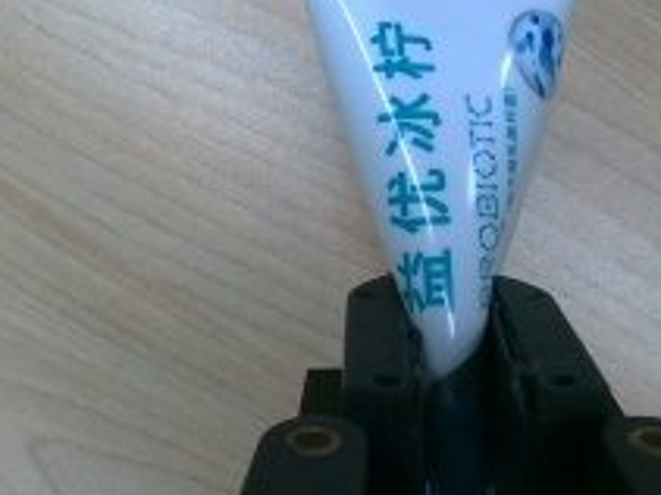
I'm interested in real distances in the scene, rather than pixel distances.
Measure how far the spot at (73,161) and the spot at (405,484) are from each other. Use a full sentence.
The spot at (73,161) and the spot at (405,484) sit about 4.2 in from each other.
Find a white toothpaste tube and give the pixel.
(433,114)
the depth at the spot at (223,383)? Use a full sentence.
The distance between the lens and the spot at (223,383) is 5.7 in.
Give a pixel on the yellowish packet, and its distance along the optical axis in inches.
There isn't a yellowish packet in this view.
